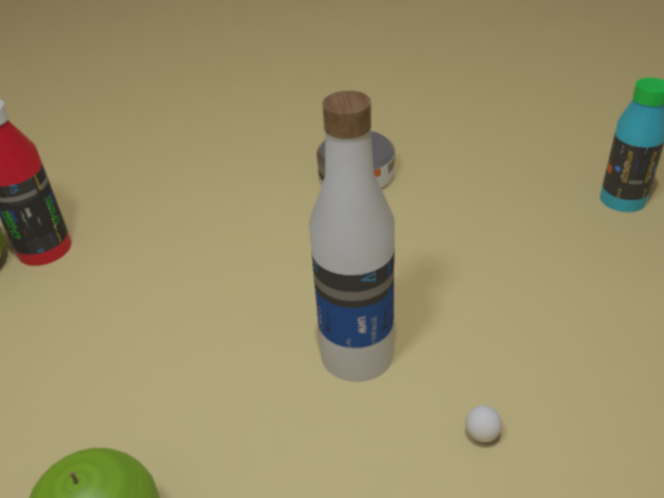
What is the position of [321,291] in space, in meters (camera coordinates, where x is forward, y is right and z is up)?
(0.505, -0.008, -0.031)

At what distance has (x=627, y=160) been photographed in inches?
26.19

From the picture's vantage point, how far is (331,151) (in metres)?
0.438

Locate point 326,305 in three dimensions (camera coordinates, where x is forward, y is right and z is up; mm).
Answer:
(510, -4, -41)

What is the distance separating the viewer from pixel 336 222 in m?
0.459

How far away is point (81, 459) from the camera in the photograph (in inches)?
16.67

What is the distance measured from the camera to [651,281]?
0.623 m

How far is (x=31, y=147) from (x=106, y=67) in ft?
1.440

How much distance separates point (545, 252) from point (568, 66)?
1.294 feet

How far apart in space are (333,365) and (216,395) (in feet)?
0.315

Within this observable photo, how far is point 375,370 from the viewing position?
21.61 inches

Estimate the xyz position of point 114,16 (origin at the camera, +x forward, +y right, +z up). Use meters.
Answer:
(1.183, -0.373, 0.400)

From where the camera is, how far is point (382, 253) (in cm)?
47.7

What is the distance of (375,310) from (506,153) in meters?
0.364

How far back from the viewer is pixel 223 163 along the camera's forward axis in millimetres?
808

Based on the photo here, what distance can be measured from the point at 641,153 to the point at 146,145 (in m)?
0.551

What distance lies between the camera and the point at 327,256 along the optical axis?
1.560 feet
